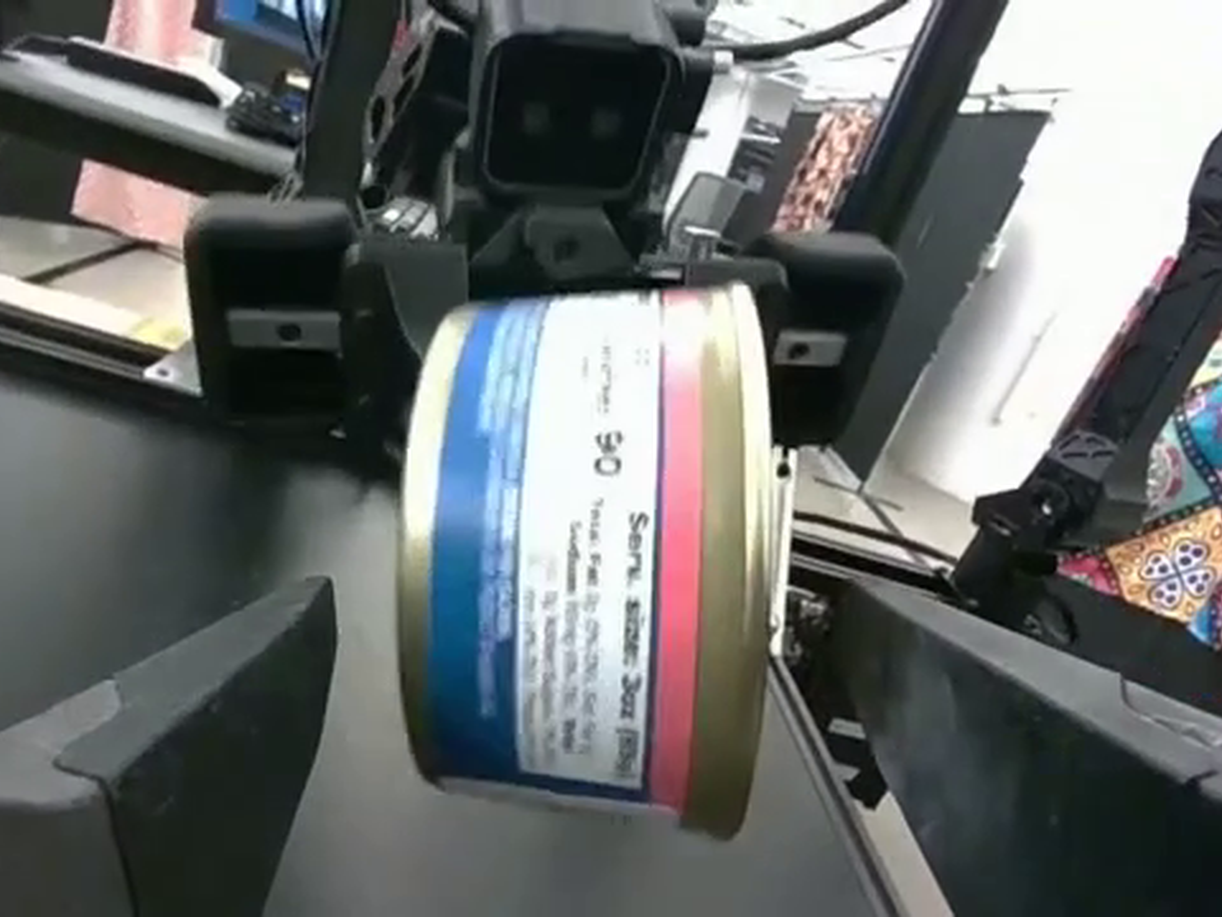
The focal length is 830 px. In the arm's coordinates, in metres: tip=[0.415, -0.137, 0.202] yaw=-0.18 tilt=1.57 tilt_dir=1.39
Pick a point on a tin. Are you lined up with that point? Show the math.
Tin: at (586, 556)
Spot straight below the gripper: below the image
Offset right in the image: about -0.005 m
Offset up in the image: about -0.006 m (measured in the arm's xy plane; from this camera angle, the point appears above the landing spot)
Image right, in the arm's axes = (cos(yaw), sin(yaw)) = (cos(-0.18), sin(-0.18)) = (0.984, -0.179)
Image up, in the arm's axes = (-sin(yaw), cos(yaw)) = (0.179, 0.984)
Move = offset right * image right + offset up * image up = -0.005 * (0.984, -0.179) + (-0.006) * (0.179, 0.984) = (-0.006, -0.005) m
Target = tip + move = (0.415, -0.137) + (-0.006, -0.005) = (0.409, -0.142) m
Distance to move = sqrt((-0.006)^2 + (-0.005)^2) = 0.008 m
Lined up (within 0.02 m)? 0.008 < 0.02, so yes
